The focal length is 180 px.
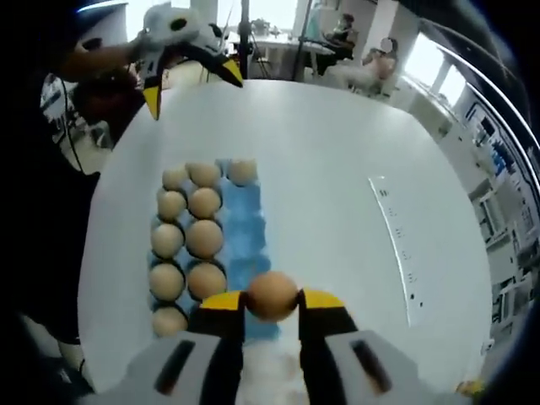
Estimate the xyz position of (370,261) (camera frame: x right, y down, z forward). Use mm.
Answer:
(126, 69, 192)

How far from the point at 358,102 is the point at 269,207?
14.67 inches

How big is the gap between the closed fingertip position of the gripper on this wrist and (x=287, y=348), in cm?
9.4

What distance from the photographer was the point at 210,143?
0.778ft

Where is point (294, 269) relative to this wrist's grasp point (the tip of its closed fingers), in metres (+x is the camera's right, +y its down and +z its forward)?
(0.014, 0.012, 0.052)

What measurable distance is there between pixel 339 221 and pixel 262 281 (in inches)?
5.59

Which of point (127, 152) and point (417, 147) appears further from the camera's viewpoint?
point (417, 147)

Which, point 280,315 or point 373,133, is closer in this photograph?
point 280,315

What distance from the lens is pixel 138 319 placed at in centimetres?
13.1

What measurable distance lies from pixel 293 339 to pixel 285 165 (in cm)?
21.3

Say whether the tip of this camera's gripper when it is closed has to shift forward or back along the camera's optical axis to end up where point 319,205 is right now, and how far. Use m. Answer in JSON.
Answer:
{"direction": "forward", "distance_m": 0.088}

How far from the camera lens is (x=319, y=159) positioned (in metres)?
0.25

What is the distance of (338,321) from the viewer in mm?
68

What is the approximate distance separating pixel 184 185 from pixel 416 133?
1.888ft

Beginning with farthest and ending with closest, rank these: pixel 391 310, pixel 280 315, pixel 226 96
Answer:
pixel 226 96
pixel 391 310
pixel 280 315

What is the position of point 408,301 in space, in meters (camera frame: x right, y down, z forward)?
(0.198, 0.137, 0.171)

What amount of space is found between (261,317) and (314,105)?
1.176ft

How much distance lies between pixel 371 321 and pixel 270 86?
45.7 cm

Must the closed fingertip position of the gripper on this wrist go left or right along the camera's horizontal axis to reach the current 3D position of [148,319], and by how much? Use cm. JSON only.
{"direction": "left", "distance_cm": 14.9}

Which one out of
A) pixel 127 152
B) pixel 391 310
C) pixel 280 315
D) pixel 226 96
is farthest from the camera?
pixel 226 96

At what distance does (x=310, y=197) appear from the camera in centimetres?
21.9

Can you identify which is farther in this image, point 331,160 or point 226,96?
point 226,96

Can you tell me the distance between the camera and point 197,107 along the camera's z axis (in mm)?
274

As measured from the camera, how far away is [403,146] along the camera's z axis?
1.006ft

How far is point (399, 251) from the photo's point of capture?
0.20 metres

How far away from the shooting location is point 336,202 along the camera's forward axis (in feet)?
0.72

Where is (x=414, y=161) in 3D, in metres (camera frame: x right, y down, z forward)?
(0.320, -0.101, 0.292)
